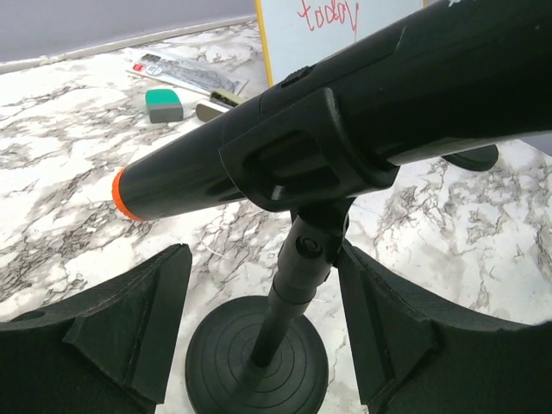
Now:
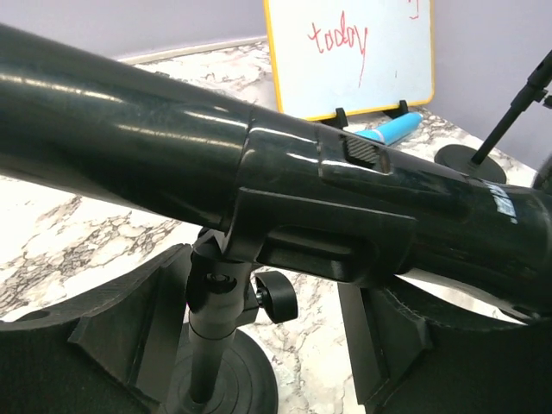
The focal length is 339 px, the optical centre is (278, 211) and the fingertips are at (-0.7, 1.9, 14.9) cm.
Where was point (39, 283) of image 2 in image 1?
[41, 265]
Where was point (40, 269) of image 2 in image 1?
[41, 252]
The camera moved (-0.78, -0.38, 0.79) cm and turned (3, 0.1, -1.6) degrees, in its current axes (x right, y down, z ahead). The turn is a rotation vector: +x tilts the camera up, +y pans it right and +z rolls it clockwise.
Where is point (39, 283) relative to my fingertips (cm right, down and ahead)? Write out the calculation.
Same point in image 1: (41, 265)
Lens distortion: small
Without the rotation = (41, 265) rotated by (-3, -0.1, 1.6) degrees = (36, 277)
Shift in y = 277 - 283 = -6 px, too small to triangulate
Depth by eye ≈ 27.9 cm
Right of the camera ≈ -20.0 cm
Down from the camera ≈ 6.0 cm
From the fingertips = (right, down, depth) - fingertips = (-20.0, 6.0, 27.9) - (-0.7, 1.9, 14.9) = (-19.3, 4.1, 13.0) cm
If I closed now, would that point be between the fingertips? no
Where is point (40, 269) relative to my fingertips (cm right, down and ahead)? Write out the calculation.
Same point in image 1: (41, 252)
Lens distortion: small
Without the rotation = (41, 252) rotated by (-3, -0.1, 1.6) degrees = (37, 263)
Shift in y = 263 - 269 = -6 px, too small to triangulate
Depth by eye ≈ 28.8 cm
Right of the camera ≈ -20.5 cm
Down from the camera ≈ 5.0 cm
From the fingertips = (right, down, depth) - fingertips = (-20.5, 5.0, 28.8) - (-0.7, 1.9, 14.9) = (-19.8, 3.1, 13.9) cm
If I closed now, would that point be between the fingertips? no
